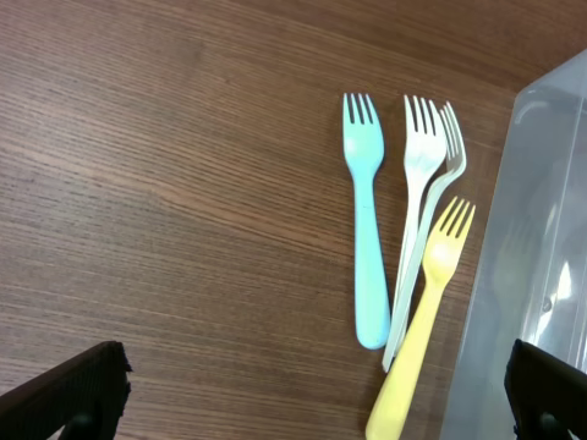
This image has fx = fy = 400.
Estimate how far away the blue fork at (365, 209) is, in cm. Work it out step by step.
Actual span ≈ 15.8 cm
Endpoints: (361, 95), (371, 349)
Span in pixels = √((371 - 361)² + (349 - 95)²) = 254 px
Depth = focal length × actual span / span in pixels = 400 × 15.8 / 254 = 24.9 cm
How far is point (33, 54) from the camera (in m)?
0.216
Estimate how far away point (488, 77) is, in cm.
27.9
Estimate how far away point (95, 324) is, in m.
0.212
